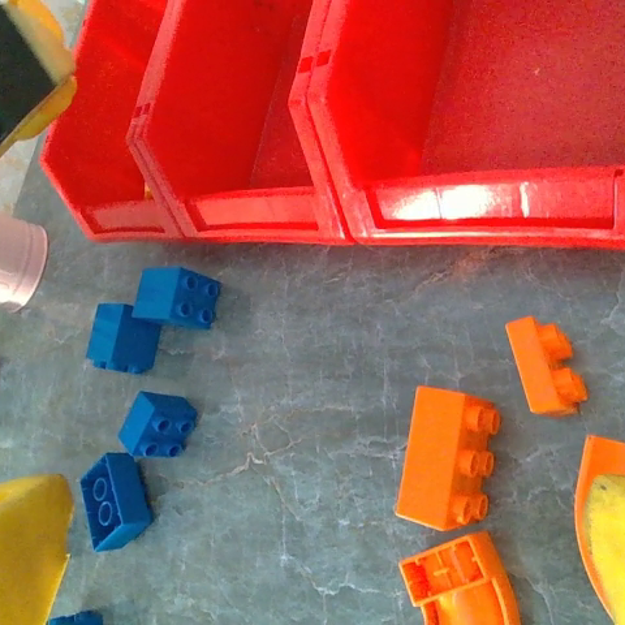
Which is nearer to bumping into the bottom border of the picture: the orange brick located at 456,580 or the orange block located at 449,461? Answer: The orange brick
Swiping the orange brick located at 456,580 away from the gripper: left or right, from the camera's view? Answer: Right
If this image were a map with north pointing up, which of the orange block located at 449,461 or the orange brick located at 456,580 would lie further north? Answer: The orange block
